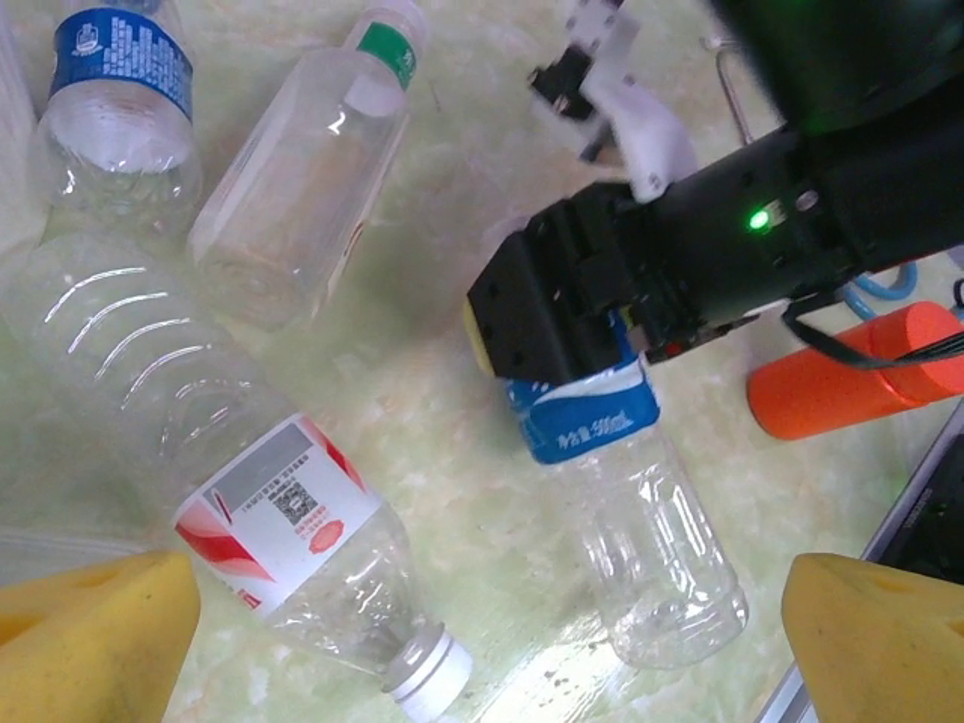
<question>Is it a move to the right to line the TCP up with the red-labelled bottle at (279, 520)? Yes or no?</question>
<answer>no</answer>
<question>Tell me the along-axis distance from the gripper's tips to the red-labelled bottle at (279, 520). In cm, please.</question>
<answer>about 8.2 cm</answer>
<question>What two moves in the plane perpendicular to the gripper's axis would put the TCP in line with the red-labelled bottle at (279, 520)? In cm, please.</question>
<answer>7.3 cm to the left, then 7.6 cm down</answer>
